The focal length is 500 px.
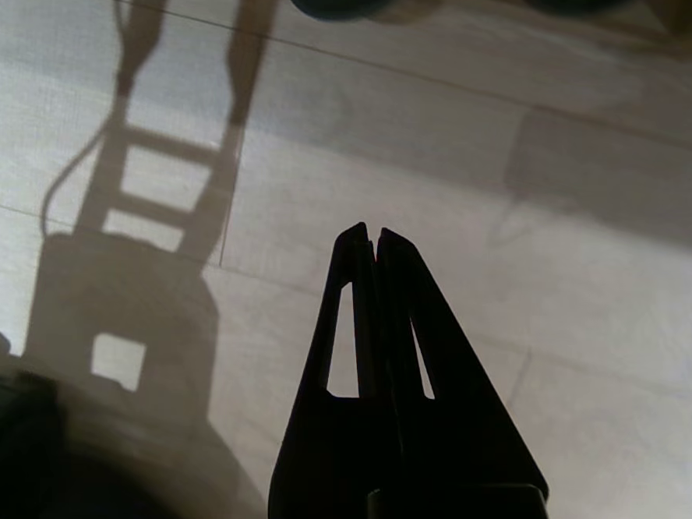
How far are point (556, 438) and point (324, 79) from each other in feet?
1.224

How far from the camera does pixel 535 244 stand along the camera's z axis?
1.332 feet

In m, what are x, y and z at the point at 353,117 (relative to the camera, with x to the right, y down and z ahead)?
(0.006, -0.111, 0.392)

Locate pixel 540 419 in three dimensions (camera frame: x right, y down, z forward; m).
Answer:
(0.176, 0.145, 0.454)

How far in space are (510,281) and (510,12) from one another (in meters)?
0.204

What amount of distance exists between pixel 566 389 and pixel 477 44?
29.8cm

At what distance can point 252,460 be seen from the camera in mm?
506

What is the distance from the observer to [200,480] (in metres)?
0.522

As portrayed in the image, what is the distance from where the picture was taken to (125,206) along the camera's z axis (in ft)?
1.440

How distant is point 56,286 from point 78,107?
6.77 inches

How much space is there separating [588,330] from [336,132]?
266 millimetres

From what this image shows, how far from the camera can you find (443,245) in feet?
1.364

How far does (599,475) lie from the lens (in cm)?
46.4

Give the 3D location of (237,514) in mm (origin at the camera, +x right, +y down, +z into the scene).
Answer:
(-116, 273, 530)

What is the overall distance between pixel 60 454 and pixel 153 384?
0.136 meters

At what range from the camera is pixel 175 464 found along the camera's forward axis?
0.520 meters

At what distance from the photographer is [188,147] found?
16.36 inches

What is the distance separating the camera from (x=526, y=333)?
0.430 m
